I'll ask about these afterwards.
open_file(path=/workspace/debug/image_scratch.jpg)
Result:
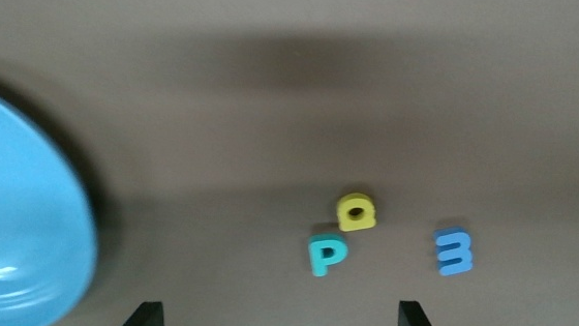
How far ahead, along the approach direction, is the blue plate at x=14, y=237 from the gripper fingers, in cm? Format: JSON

{"estimate_cm": 9.9}

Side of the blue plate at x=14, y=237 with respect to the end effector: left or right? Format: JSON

{"estimate": "left"}

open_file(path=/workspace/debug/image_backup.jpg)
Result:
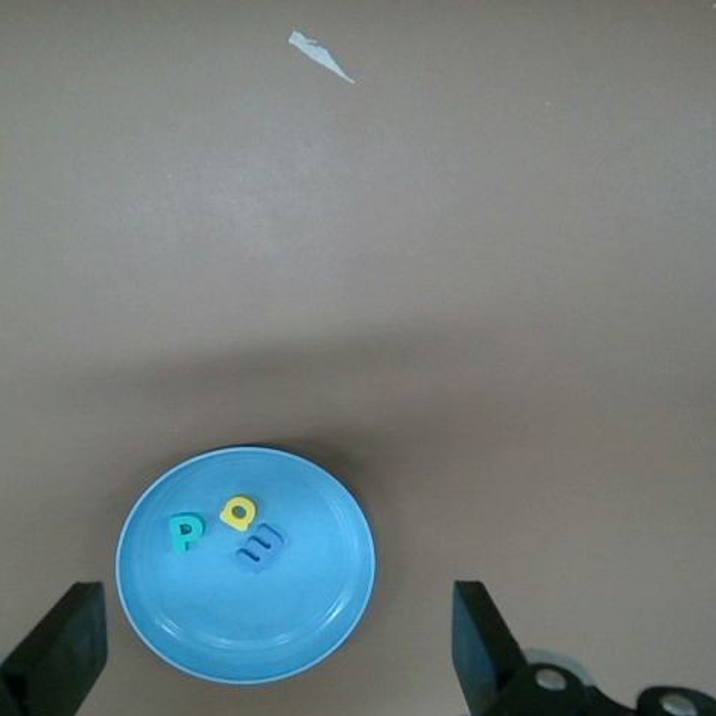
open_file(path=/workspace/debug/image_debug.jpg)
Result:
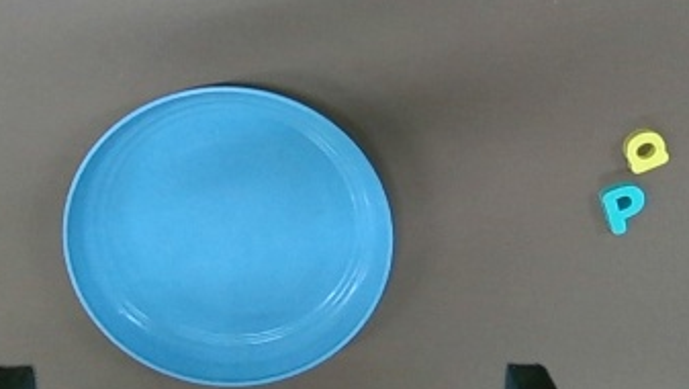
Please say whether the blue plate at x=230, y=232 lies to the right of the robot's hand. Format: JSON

{"estimate": false}

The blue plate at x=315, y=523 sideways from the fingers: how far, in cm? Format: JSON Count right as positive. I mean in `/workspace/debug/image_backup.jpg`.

{"right_cm": 0.8}

